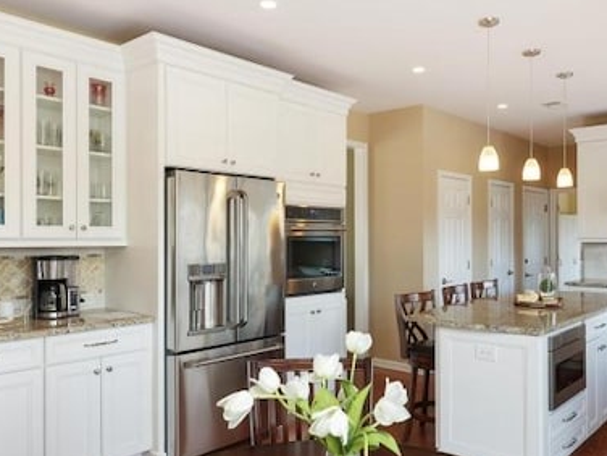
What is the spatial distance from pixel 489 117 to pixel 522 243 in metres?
2.10

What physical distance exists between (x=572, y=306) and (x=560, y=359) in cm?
79

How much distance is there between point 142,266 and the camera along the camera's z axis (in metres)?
3.62

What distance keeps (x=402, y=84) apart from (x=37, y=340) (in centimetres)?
352

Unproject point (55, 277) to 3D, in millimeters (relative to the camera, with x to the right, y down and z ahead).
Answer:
(-1462, 295, 3516)

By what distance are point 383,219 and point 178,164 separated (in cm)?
296

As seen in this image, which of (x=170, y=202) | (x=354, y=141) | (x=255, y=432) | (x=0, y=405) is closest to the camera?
(x=255, y=432)

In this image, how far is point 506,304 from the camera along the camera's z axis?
390 centimetres

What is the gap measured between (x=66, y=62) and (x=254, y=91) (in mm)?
1162

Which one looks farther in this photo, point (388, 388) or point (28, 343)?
point (28, 343)

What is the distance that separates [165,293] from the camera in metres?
3.50

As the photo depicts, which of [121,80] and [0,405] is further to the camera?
[121,80]

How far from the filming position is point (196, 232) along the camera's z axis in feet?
11.7

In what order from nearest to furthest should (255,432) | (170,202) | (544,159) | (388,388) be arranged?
(388,388), (255,432), (170,202), (544,159)

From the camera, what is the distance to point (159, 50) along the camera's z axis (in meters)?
3.50

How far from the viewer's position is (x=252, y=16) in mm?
3638

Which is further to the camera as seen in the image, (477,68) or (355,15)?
(477,68)

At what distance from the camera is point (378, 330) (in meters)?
5.98

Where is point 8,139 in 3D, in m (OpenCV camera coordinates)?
(-1.60, -0.48, 3.29)

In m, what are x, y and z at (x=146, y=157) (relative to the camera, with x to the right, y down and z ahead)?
(-0.95, -0.42, 3.59)

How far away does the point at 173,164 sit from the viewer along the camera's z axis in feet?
11.7

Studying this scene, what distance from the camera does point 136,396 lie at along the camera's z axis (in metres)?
3.45

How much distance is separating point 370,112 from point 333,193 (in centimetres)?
163
